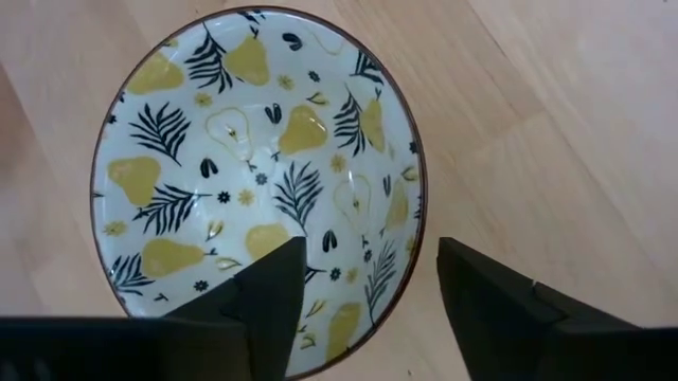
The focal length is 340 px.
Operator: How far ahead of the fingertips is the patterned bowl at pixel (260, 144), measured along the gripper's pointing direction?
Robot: approx. 5.6 cm
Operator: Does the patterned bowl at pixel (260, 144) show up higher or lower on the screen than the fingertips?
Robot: higher
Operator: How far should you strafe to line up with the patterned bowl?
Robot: 4.7 cm left
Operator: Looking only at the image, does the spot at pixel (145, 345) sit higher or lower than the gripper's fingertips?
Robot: lower
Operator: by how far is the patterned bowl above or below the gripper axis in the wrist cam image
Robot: 2.4 cm up
